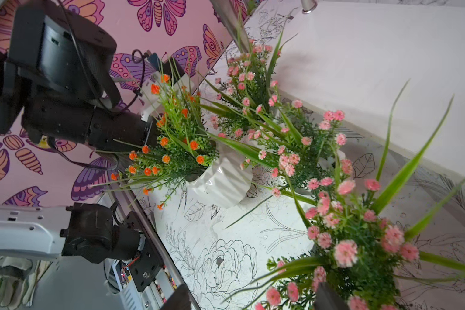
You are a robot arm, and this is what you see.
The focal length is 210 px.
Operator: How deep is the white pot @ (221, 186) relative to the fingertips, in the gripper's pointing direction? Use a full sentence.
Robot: Along where the gripper points, the separation between its tips and the white pot @ (221, 186) is 199 mm.
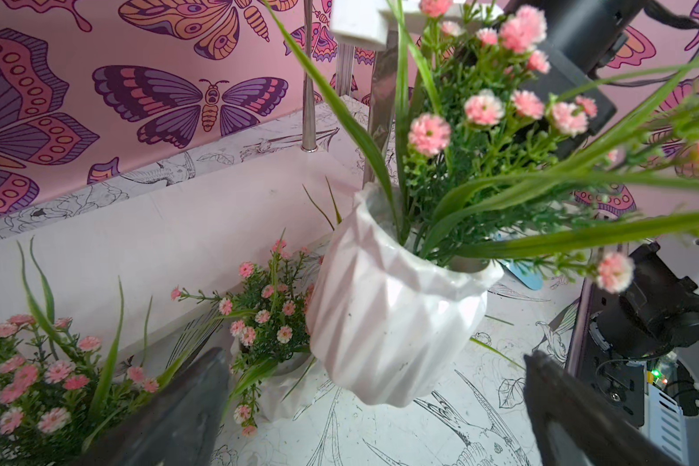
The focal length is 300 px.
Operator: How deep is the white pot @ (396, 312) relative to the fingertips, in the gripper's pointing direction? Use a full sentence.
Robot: Along where the gripper points, the separation between its tips and the white pot @ (396, 312) is 32 mm.
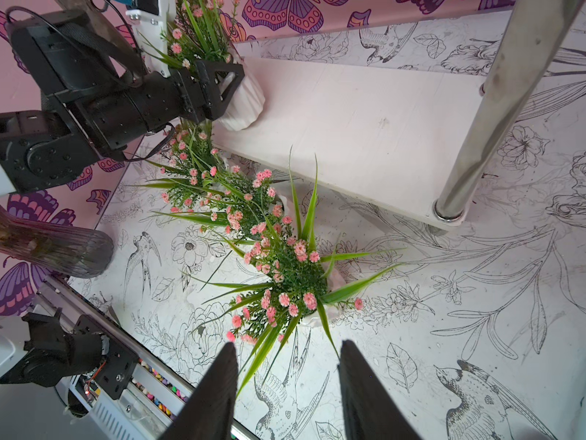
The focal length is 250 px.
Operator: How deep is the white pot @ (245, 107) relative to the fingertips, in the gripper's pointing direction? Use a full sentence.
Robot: Along where the gripper points, the separation between its tips and the white pot @ (245, 107) is 396 mm.
